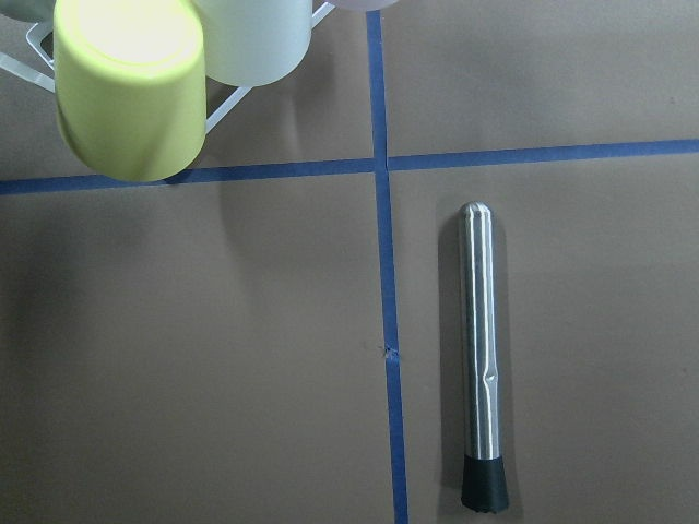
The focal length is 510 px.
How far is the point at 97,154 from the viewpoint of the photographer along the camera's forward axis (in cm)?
24.5

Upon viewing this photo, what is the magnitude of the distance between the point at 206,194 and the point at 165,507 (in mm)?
225

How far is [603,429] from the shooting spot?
35.9cm

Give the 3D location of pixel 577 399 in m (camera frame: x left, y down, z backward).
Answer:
(-0.160, 0.095, -0.358)

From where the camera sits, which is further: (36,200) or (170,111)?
(36,200)

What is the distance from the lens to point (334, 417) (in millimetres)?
360

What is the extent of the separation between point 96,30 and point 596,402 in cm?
36.9

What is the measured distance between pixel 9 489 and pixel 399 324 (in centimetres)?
30.5

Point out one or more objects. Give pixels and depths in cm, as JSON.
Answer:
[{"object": "rack", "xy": [39, 79], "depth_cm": 28.9}, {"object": "steel muddler", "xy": [481, 360], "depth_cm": 34.1}]

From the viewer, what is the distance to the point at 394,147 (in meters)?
0.353

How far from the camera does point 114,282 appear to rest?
35.7cm

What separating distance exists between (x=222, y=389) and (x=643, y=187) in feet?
1.073

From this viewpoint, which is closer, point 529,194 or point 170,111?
point 170,111

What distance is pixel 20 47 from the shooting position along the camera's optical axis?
352 millimetres

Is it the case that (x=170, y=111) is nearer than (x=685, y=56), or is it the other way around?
(x=170, y=111)

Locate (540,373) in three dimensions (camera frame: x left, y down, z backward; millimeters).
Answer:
(-134, 77, -358)

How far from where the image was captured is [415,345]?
1.174 ft

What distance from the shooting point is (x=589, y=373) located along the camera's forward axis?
1.173ft
